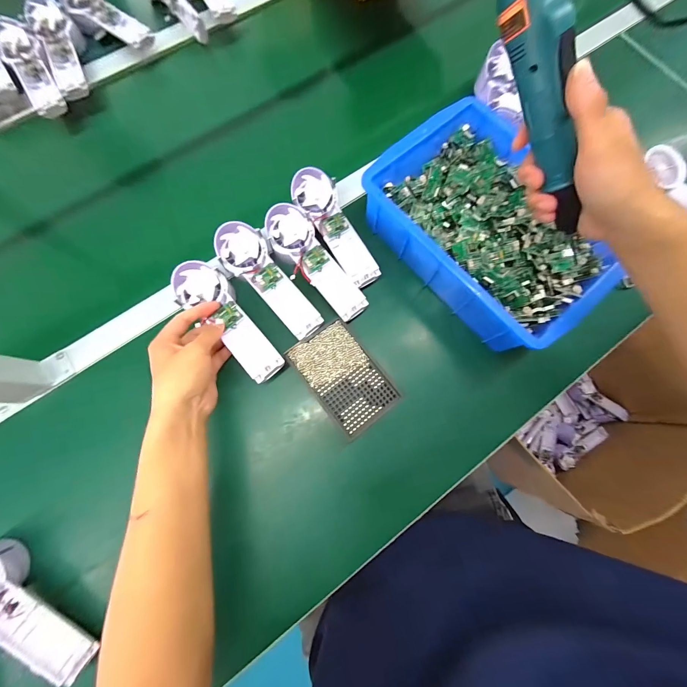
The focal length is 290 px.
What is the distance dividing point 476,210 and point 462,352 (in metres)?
0.195

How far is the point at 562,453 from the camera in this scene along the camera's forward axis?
913 millimetres

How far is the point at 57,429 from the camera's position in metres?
0.383

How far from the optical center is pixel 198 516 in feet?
0.893

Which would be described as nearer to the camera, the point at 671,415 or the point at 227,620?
the point at 227,620

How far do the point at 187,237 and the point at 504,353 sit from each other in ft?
2.293

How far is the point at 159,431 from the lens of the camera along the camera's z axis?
0.881 feet

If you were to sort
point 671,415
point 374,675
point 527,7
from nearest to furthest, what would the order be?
point 527,7 < point 374,675 < point 671,415

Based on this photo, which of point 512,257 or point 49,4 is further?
point 49,4

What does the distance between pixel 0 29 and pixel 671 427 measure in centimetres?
163.2

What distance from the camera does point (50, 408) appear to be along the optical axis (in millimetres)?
373

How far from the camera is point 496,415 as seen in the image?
1.303ft

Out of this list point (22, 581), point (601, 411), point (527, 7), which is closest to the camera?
point (527, 7)

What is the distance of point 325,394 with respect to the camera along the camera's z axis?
36.8 cm

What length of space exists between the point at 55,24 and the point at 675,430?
5.213ft

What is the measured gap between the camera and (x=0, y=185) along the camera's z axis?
55.9cm

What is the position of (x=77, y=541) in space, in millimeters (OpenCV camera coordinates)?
(-343, 256, 373)

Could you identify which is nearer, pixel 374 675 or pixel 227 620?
pixel 374 675

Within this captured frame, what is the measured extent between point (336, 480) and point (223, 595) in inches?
7.25

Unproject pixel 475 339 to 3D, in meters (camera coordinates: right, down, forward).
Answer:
(0.184, -0.006, 0.404)

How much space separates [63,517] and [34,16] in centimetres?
75.3

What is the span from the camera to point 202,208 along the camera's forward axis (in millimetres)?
677

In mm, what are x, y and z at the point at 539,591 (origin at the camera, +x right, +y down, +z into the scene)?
(170, 216, 251)
